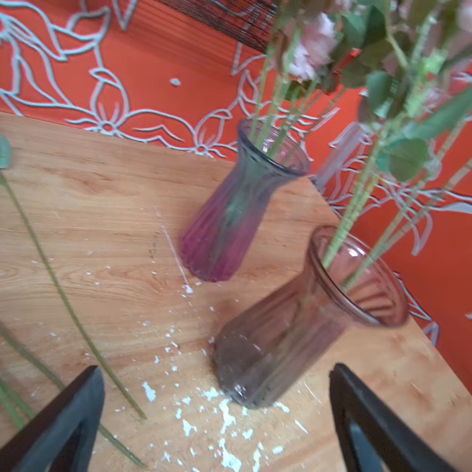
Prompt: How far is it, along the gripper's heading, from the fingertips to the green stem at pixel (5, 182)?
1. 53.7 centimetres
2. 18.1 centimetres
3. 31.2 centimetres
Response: 3

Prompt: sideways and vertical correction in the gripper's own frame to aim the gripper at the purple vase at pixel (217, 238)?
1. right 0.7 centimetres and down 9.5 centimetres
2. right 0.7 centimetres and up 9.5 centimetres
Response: 1

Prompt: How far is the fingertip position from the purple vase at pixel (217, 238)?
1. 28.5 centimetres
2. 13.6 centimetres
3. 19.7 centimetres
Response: 1

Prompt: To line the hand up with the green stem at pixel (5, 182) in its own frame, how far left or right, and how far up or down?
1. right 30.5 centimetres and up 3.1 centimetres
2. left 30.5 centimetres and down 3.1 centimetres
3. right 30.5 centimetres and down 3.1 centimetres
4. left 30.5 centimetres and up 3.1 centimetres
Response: 2

